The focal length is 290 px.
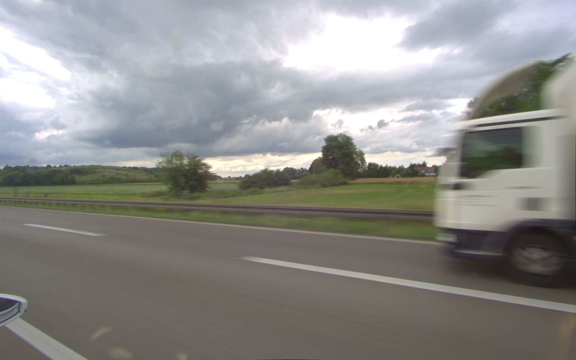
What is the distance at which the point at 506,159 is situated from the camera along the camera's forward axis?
13.7 feet

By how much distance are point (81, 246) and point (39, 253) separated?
830 millimetres

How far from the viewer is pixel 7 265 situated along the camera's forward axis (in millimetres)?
5769

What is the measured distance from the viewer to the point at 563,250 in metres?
4.06

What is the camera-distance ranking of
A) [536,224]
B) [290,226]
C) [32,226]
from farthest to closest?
[32,226], [290,226], [536,224]

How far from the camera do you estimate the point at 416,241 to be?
308 inches

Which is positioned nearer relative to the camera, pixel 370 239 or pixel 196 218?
pixel 370 239

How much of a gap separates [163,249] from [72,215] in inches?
483

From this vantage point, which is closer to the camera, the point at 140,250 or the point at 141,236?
the point at 140,250

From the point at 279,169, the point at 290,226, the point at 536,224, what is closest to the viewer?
the point at 536,224

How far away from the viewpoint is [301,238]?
338 inches

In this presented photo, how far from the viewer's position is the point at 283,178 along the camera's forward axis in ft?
228

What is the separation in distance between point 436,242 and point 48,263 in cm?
884

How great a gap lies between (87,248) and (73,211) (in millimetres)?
14344

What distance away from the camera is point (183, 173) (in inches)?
1993

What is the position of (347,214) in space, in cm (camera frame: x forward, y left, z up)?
(956, -191, -92)

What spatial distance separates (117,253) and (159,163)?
47.7 m

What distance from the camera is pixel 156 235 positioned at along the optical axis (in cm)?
921

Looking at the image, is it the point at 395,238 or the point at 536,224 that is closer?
the point at 536,224

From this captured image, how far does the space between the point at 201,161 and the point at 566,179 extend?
166 ft

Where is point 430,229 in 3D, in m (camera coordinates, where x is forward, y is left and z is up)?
(10.28, -4.95, -1.48)

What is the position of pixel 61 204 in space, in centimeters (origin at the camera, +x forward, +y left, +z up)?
(2161, 1666, -135)

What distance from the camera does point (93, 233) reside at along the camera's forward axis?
964cm
